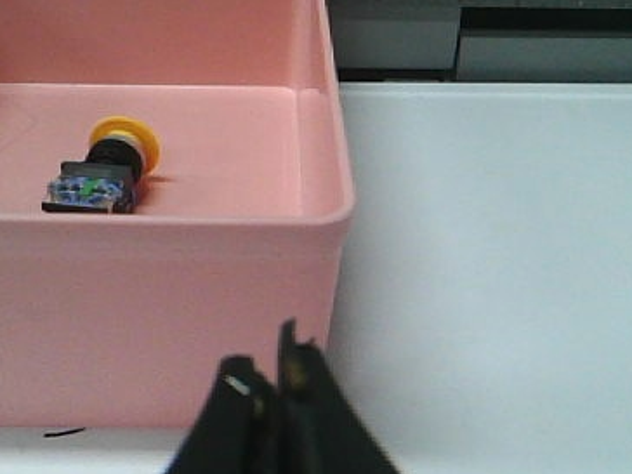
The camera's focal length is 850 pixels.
To find the pink bin at (54, 292) in a copy of this photo rotated 180 degrees, should you look on the right or left? Answer in JSON. -> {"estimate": "right"}
If I tell the robot to shift its gripper leftward in the camera frame, will that help it reach the button at (106, 169)? Answer in JSON. -> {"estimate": "yes"}
